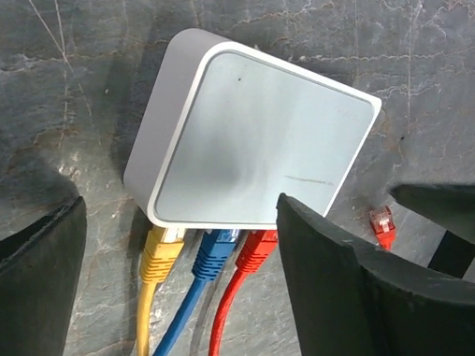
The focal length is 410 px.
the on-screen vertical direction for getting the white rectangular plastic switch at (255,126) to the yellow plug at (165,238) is down
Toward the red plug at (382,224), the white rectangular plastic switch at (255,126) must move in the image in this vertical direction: down.
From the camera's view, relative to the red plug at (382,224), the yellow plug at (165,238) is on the left.
